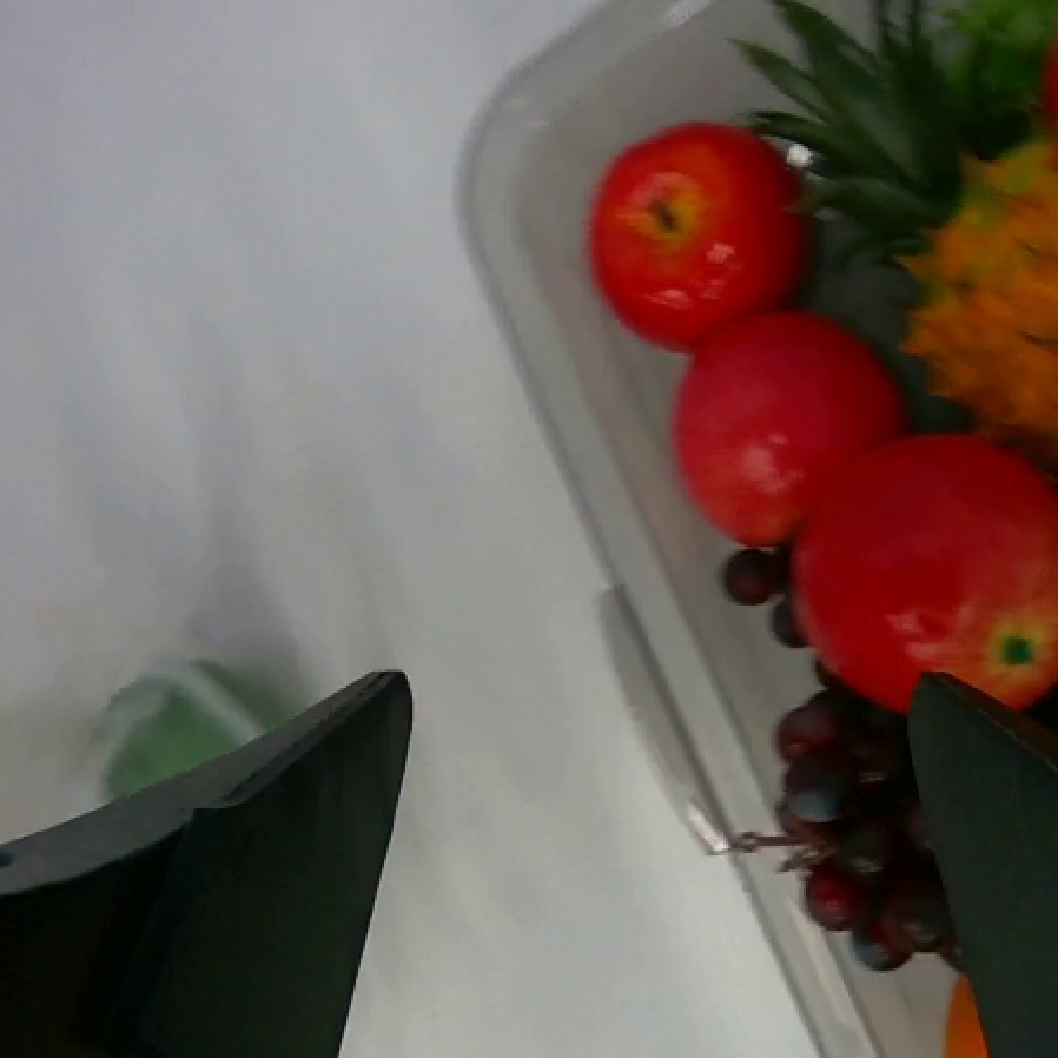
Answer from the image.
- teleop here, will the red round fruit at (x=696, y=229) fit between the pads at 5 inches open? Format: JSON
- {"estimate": true}
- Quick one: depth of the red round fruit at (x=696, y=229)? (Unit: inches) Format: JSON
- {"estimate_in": 11.7}
